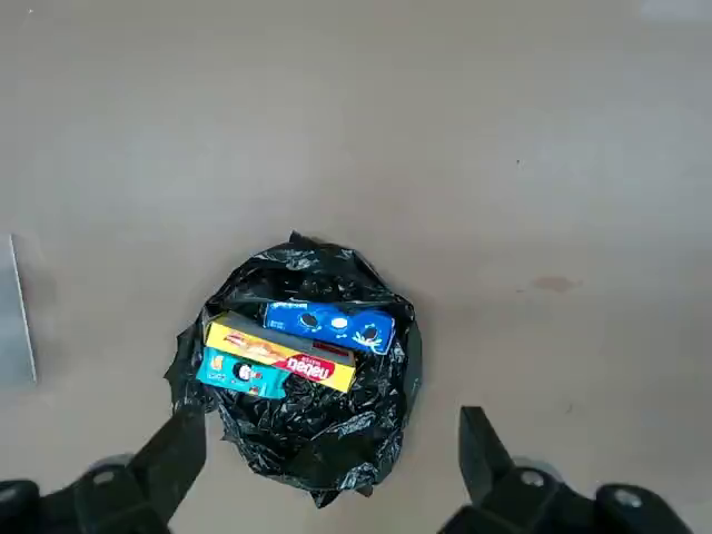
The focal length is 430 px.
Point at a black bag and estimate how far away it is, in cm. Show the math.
Location: (319, 439)
Edge pixels: (217, 292), (402, 437)
Size in the image = sqrt((402 - 217)^2 + (437 - 292)^2) = 235 px
True size: about 33.7 cm
Distance = focal length * true size / size in the image = 430 * 33.7 / 235 = 61.7 cm
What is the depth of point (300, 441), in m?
0.670
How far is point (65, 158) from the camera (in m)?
0.614
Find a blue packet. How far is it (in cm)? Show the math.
Location: (367, 328)
Edge pixels: (266, 307), (393, 335)
Size in the image = sqrt((393 - 266)^2 + (335 - 307)^2) = 130 px
True size: about 17.9 cm
Distance = focal length * true size / size in the image = 430 * 17.9 / 130 = 59.2 cm
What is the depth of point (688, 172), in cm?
63.5
